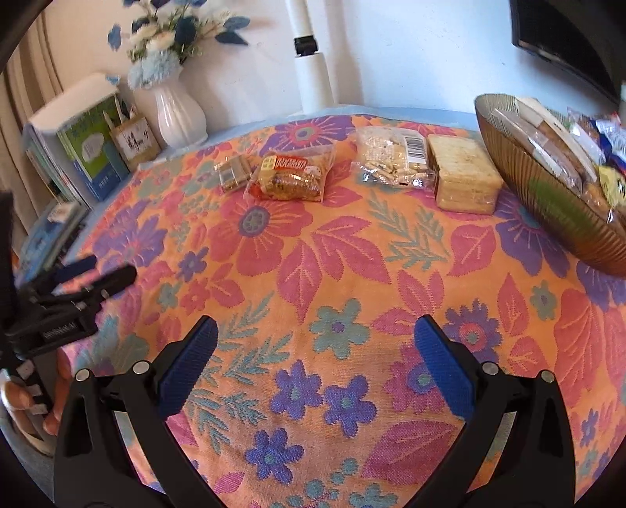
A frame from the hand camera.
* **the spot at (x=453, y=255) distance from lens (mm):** 145
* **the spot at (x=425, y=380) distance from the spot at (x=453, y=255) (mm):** 86
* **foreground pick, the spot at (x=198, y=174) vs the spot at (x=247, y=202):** spot at (x=247, y=202)
